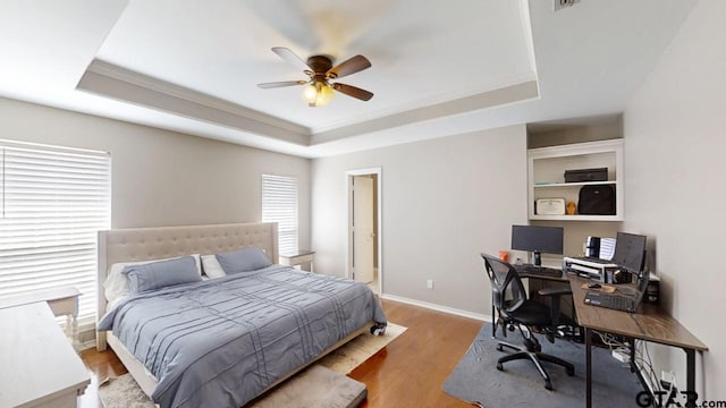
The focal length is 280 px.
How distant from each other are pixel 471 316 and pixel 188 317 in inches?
126

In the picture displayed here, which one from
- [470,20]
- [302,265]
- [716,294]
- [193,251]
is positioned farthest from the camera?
[302,265]

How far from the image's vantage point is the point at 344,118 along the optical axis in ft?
13.0

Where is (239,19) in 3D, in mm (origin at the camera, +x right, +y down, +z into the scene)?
(-818, -1225, 1887)

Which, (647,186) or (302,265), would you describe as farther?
(302,265)

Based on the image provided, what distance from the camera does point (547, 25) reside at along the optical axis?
1.58m

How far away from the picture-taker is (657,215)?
80.8 inches

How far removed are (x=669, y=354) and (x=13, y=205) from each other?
540 cm

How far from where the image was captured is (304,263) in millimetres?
4922

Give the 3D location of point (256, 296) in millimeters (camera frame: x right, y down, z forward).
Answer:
(-1030, 898, 2758)

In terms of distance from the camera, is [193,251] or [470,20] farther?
[193,251]

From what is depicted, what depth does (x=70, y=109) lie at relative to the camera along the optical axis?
9.23ft

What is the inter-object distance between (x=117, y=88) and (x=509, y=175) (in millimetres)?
4172

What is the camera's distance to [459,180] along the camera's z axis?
3832mm

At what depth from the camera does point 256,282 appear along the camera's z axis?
3.24 m

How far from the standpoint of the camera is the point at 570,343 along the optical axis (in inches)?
116

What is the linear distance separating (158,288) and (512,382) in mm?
3406

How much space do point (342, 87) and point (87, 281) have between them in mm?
3307

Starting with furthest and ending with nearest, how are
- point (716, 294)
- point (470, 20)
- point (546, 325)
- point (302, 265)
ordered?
point (302, 265) → point (546, 325) → point (470, 20) → point (716, 294)

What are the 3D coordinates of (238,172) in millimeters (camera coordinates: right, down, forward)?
(-1896, -476, 4336)

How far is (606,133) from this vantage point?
3.26 m

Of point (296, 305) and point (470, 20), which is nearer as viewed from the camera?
point (470, 20)

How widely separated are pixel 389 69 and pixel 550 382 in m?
2.95
